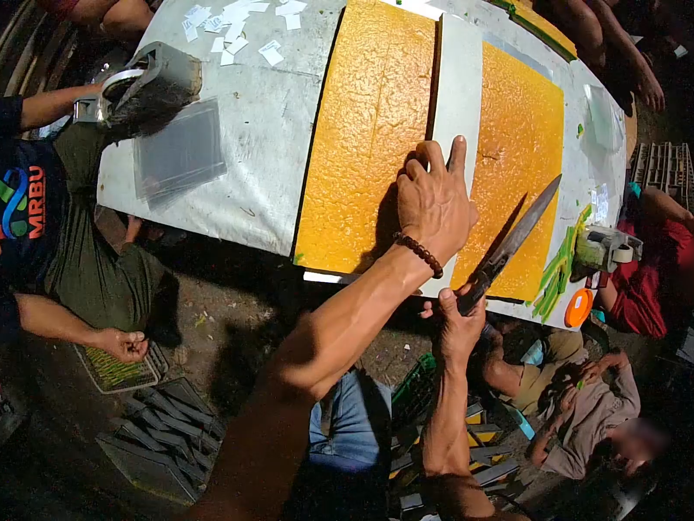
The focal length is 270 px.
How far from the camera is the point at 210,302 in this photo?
1.012m

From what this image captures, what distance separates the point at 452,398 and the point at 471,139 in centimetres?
36.9

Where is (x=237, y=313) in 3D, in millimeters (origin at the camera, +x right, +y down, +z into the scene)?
(-463, 222, 1045)

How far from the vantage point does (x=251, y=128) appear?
1.041 feet

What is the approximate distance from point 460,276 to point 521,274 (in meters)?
0.128

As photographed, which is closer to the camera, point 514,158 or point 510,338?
point 514,158

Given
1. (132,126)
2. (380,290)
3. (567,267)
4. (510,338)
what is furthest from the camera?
(510,338)

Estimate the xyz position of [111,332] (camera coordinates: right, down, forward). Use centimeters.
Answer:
(-48.8, 15.2, 37.5)

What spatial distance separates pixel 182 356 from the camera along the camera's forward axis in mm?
1030

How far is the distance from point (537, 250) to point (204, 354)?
50.45 inches

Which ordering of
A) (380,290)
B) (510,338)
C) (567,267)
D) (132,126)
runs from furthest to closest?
(510,338)
(567,267)
(132,126)
(380,290)

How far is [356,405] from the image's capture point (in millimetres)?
594

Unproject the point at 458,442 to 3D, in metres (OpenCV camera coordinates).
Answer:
(0.172, 0.278, 0.313)

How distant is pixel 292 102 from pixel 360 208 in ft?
0.582

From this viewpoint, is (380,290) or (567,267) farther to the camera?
(567,267)

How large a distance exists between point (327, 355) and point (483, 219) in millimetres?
298

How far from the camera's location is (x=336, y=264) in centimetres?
35.2

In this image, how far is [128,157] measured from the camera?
11.42 inches

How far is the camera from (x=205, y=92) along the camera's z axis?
29.0 centimetres

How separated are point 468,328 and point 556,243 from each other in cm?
29.0

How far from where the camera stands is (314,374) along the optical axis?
0.781ft

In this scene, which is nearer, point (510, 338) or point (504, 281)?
point (504, 281)

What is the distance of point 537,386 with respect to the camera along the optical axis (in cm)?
71.7
